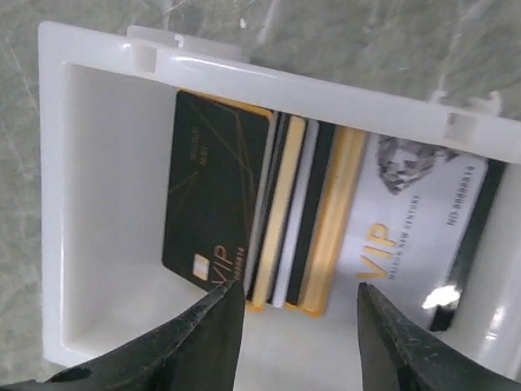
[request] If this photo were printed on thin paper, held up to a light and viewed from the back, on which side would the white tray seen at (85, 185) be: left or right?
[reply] right
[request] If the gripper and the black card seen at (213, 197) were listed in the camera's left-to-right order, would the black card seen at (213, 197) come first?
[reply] yes
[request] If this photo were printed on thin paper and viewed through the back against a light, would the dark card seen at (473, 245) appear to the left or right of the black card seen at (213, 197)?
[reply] left
